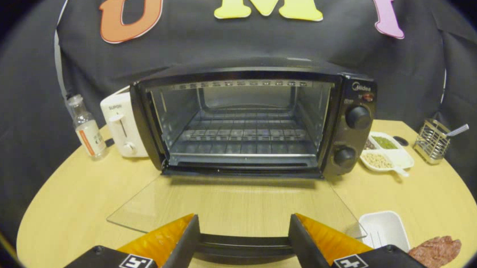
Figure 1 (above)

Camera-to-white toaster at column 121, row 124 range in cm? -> around 32.4 centimeters
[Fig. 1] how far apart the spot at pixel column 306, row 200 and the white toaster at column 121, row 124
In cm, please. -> around 38.3 centimeters
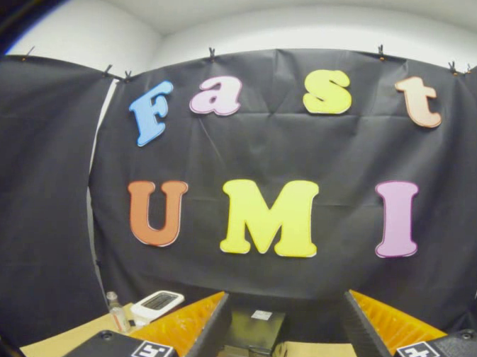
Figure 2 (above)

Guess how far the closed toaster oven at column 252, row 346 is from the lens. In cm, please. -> around 37.9 centimeters
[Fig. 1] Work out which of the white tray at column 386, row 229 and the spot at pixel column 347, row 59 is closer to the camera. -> the white tray at column 386, row 229
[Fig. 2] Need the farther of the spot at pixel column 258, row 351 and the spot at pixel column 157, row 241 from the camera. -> the spot at pixel column 157, row 241
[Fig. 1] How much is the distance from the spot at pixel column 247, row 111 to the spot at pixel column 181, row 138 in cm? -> around 19.9 centimeters
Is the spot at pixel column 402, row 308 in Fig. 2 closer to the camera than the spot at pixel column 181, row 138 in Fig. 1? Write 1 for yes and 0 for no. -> 0
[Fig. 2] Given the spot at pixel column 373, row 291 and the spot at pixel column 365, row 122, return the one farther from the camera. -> the spot at pixel column 365, row 122
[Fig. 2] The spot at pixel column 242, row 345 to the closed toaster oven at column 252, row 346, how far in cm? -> around 2.4 centimeters
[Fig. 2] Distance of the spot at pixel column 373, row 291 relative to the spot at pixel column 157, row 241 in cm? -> around 88.5 centimeters
